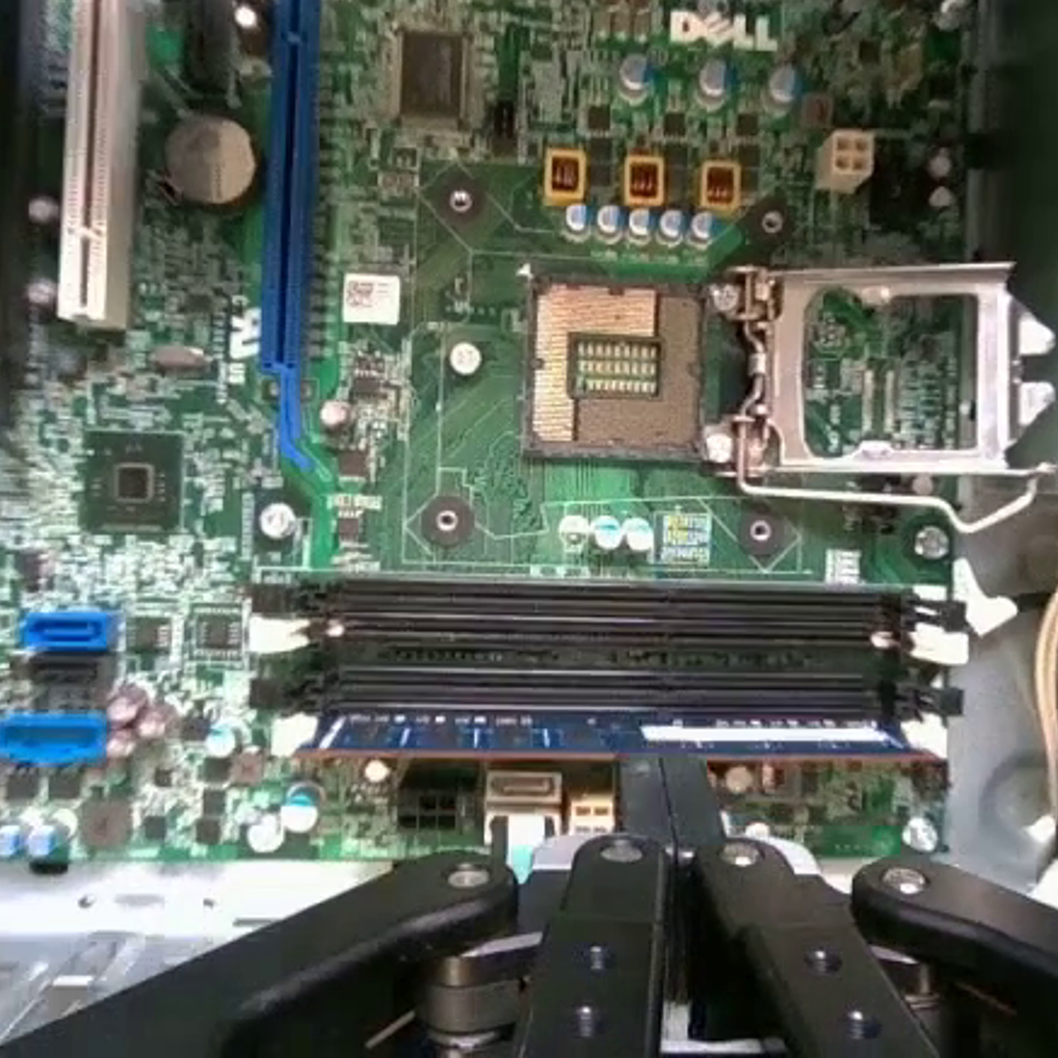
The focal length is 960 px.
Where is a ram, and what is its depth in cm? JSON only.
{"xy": [618, 737], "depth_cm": 21.0}
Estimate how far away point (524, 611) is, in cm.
22.1
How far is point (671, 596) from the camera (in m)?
0.224
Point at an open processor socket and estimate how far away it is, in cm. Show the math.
Location: (599, 364)
Opposite edges: (610, 456), (617, 285)
Size in pixels = √((617 − 610)² + (456 − 285)²) = 171 px
True size ≈ 4.1 cm
Depth = focal length × true size / size in pixels = 960 × 4.1 / 171 = 23.0 cm
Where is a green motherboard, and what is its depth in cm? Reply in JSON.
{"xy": [422, 211], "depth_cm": 22.4}
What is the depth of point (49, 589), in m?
0.216
